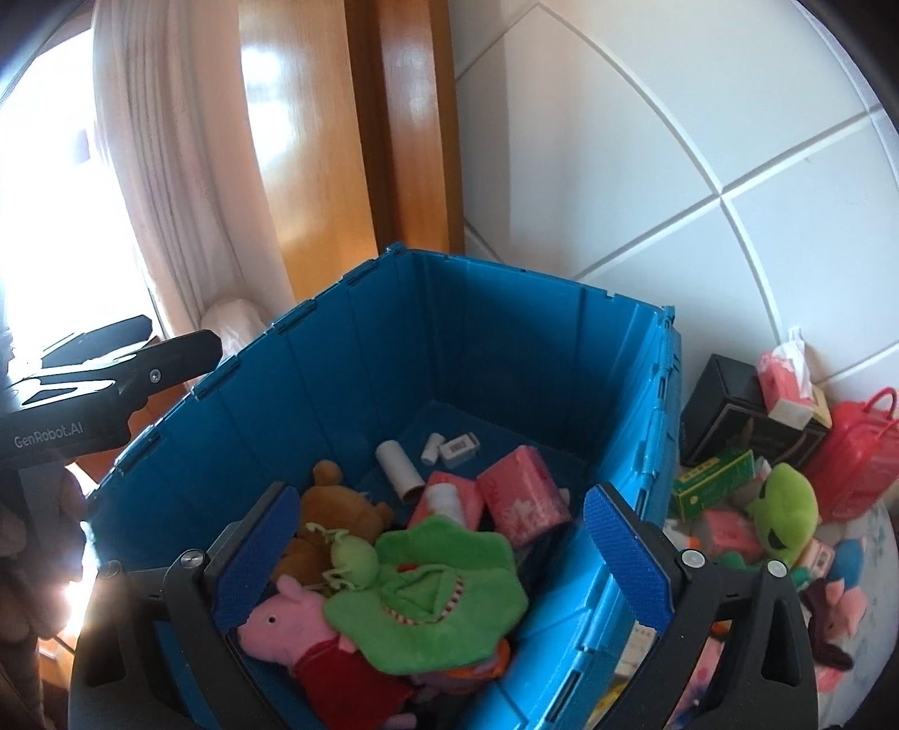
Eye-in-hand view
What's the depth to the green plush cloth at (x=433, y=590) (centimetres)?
31.9 centimetres
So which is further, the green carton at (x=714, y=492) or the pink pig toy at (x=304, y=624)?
The green carton
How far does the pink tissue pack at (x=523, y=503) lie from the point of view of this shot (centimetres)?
41.9 centimetres
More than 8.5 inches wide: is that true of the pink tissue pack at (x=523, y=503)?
No
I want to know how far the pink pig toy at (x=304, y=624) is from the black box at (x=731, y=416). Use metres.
0.629 metres
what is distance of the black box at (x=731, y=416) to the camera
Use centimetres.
39.9 centimetres
